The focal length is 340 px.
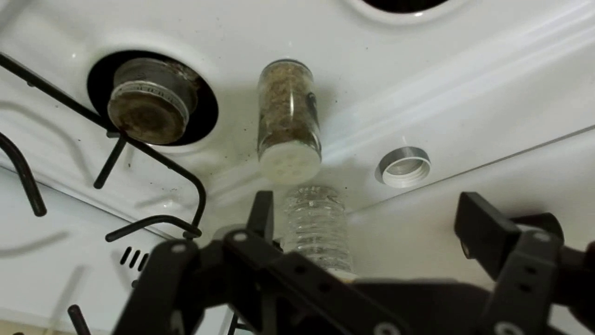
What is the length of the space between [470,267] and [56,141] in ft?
1.716

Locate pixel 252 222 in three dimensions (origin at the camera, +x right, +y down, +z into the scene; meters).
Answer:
(-0.018, 0.020, 0.127)

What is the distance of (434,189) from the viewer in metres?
0.348

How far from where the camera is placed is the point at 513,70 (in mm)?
252

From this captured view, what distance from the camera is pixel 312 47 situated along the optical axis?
249 millimetres

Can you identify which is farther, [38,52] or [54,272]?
[54,272]

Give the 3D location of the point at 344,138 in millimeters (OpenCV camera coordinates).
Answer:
(40, -27, 305)

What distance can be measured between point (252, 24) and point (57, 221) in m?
0.262

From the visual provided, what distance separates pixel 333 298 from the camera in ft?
0.263

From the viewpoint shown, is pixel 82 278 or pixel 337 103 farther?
pixel 82 278

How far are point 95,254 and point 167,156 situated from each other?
12.6cm

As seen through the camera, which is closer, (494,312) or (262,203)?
(494,312)

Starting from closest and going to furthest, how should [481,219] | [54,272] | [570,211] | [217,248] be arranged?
[217,248], [481,219], [54,272], [570,211]

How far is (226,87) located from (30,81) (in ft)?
0.455

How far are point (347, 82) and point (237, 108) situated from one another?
3.74 inches

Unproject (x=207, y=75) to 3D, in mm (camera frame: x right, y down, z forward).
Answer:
(-72, -73, 265)

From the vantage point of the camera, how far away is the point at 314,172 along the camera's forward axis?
22.1 centimetres

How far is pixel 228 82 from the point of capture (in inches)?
10.64

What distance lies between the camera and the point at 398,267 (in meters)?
0.476

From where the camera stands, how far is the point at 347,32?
0.242 m

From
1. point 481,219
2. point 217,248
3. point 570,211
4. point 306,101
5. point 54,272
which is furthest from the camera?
point 570,211

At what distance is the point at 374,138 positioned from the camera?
0.296 m

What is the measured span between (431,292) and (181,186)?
32.3cm
